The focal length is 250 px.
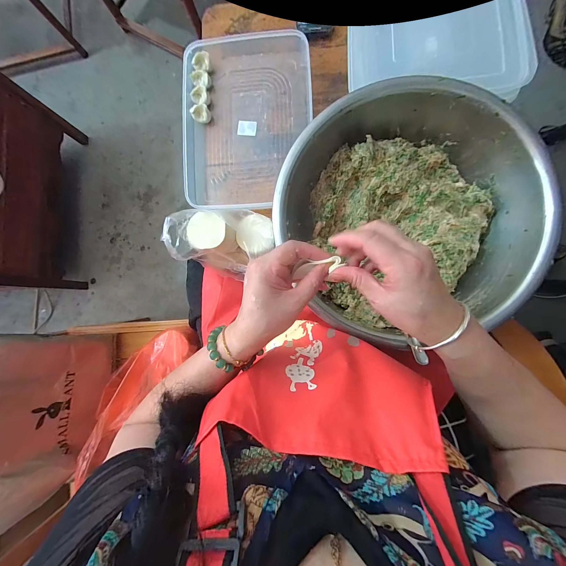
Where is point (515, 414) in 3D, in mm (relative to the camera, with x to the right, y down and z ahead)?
(225, 127, 243)

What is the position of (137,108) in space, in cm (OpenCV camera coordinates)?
(-67.5, -80.9, 116.8)

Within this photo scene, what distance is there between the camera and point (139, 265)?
1110mm

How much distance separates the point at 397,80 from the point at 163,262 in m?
1.013

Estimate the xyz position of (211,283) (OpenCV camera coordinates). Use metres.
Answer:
(-0.157, 0.001, 0.552)

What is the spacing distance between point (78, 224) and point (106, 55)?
85.3cm

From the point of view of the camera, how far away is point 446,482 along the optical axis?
0.581 ft

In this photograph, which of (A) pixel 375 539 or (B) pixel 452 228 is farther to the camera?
(B) pixel 452 228

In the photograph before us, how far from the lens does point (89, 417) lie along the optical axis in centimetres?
59.9

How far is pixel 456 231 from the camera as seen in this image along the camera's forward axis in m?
0.404

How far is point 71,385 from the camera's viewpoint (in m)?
0.575

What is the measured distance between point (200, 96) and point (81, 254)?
1025 mm

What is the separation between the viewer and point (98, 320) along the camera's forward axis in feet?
3.647

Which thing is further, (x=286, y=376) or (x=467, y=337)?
(x=286, y=376)

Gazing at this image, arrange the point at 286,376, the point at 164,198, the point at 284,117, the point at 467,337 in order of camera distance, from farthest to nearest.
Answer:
1. the point at 164,198
2. the point at 284,117
3. the point at 286,376
4. the point at 467,337

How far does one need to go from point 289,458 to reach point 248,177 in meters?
0.493

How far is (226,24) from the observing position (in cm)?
54.6

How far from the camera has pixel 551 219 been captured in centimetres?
34.2

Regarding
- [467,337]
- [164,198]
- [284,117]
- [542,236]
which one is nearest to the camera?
[467,337]

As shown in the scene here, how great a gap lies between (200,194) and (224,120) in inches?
6.43

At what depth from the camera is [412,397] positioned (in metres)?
0.243

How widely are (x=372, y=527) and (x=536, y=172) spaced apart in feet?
1.544

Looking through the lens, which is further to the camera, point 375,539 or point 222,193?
point 222,193
